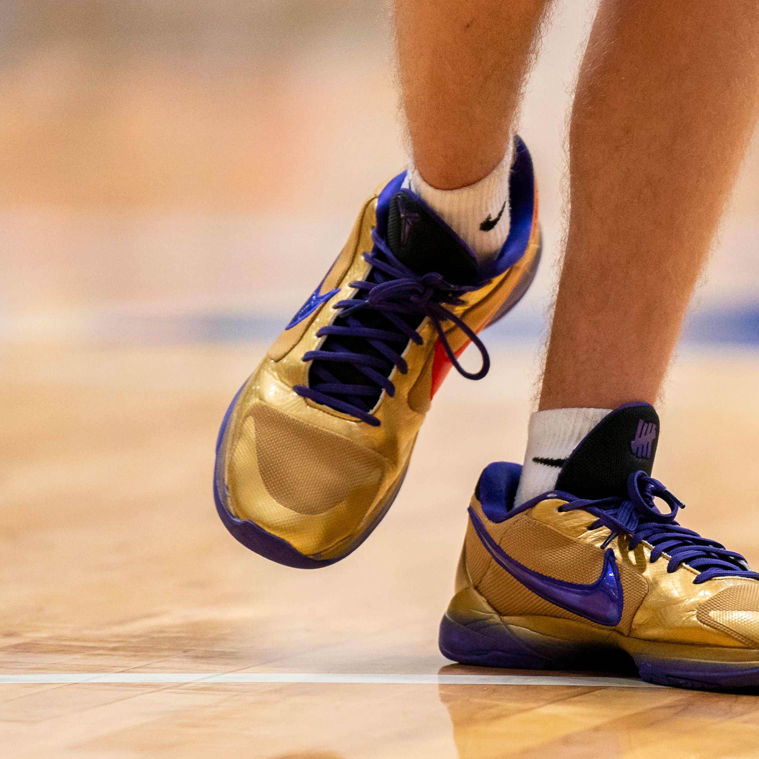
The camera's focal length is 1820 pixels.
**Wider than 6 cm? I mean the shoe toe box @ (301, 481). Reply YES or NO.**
YES

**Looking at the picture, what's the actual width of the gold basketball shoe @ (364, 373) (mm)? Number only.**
120

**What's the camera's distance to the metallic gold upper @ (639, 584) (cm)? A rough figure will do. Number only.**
122

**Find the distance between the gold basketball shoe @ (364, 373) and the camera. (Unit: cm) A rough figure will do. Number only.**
133

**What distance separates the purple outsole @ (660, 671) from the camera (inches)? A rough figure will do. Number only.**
47

